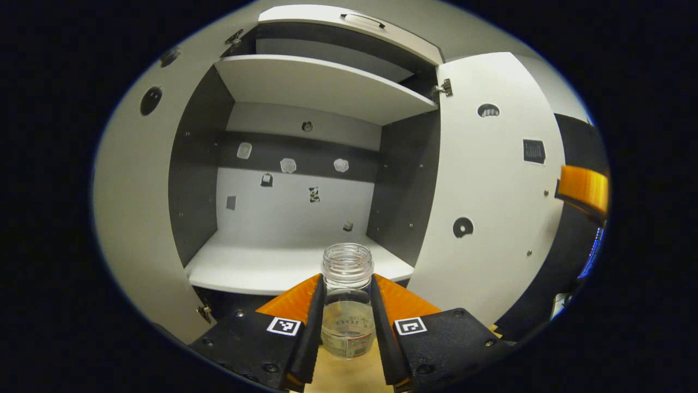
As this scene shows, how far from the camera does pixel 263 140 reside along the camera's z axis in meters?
0.405

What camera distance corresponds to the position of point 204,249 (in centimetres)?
27.9

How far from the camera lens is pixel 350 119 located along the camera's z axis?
0.497 meters

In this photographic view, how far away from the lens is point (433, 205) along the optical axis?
31.8cm

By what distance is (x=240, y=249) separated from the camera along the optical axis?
33.6 cm

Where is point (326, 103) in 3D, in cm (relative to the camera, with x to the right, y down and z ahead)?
(-5.9, -29.1, 39.8)

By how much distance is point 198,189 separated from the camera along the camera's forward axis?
261 millimetres

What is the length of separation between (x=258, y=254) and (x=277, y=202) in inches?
6.86

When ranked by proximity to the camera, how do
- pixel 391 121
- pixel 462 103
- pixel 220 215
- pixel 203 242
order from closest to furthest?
pixel 462 103, pixel 203 242, pixel 220 215, pixel 391 121

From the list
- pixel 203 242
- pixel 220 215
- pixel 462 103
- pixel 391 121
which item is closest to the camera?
pixel 462 103

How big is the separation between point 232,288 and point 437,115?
561 millimetres

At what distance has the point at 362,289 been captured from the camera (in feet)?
0.389

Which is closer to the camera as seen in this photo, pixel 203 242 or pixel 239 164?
pixel 203 242

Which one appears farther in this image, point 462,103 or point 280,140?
point 280,140

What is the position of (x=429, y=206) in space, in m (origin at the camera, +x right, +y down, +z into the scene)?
(0.170, 0.017, 0.338)

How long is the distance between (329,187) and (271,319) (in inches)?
18.00

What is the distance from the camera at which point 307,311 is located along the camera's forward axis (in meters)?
0.083

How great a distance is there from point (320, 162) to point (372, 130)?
0.219 meters

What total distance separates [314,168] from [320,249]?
0.826ft

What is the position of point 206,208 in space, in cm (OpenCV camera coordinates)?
(-33.6, 2.3, 31.3)

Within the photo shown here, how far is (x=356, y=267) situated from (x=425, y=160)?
1.083 ft

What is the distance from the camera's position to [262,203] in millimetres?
434

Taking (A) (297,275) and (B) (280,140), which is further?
(B) (280,140)
